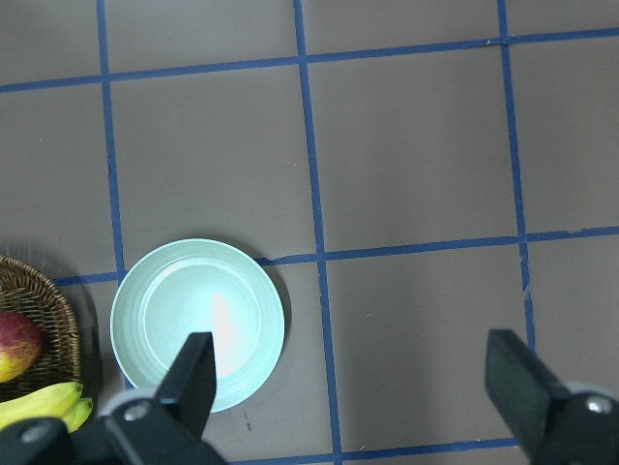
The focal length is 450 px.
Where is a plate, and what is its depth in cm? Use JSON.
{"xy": [199, 325], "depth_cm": 52.9}
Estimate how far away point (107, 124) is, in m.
0.54
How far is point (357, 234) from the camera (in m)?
0.54
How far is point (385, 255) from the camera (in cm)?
53.5
